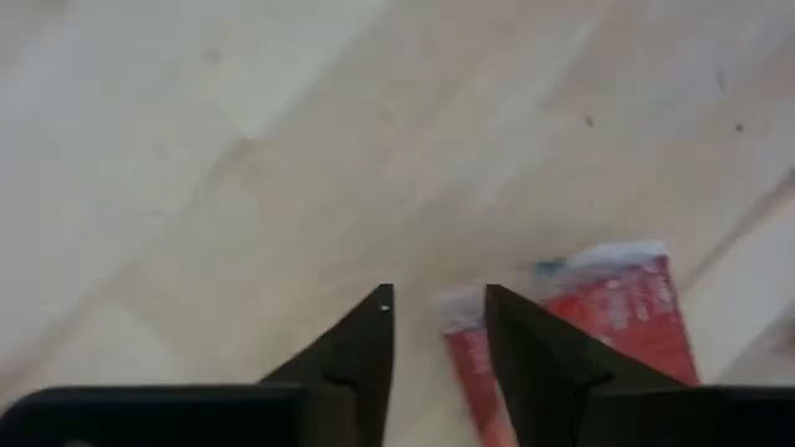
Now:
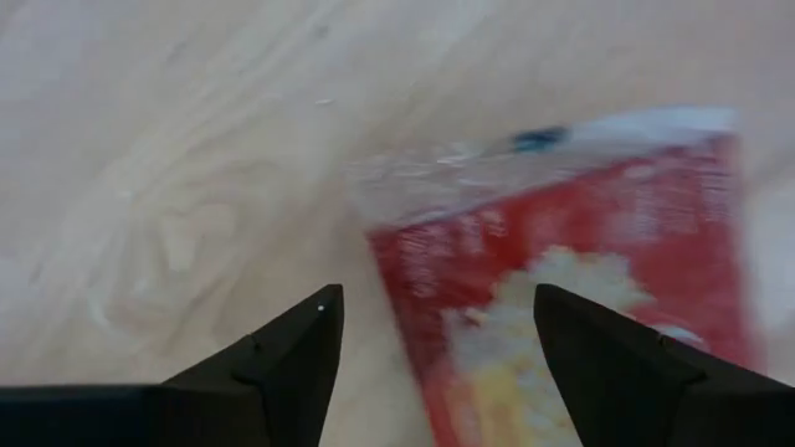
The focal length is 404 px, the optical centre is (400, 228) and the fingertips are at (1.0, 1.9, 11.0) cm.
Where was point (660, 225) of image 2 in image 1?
[628, 317]
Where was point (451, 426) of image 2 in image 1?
out of view
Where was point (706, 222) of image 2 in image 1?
[656, 313]
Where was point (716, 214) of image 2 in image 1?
[662, 307]
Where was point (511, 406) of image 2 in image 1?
out of view
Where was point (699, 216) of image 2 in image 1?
[652, 310]
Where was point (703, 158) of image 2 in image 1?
[652, 272]
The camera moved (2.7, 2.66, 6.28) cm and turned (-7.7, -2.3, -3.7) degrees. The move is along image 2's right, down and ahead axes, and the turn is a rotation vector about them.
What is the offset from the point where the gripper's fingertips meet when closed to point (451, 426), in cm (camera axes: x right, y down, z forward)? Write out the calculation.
Same point in image 1: out of view, so can't triangulate
Estimated depth: about 12.8 cm
Right of the camera = (x - centre x) * depth / focal length = (451 - 400) * 12.8 / 404 = 1.6 cm
Down from the camera = (y - centre y) * depth / focal length = (426 - 228) * 12.8 / 404 = 6.3 cm
Offset = (right, down, depth) - fingertips = (1.6, 6.3, 12.8) - (1.0, 1.9, 11.0) = (0.6, 4.4, 1.8) cm
Between the fingers? no
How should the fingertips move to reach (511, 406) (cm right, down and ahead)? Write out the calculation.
Same point in image 1: out of view, so can't triangulate
Estimated depth: about 12.6 cm
Right of the camera = (x - centre x) * depth / focal length = (511 - 400) * 12.6 / 404 = 3.5 cm
Down from the camera = (y - centre y) * depth / focal length = (406 - 228) * 12.6 / 404 = 5.6 cm
Offset = (right, down, depth) - fingertips = (3.5, 5.6, 12.6) - (1.0, 1.9, 11.0) = (2.5, 3.7, 1.6) cm
Between the fingers? no
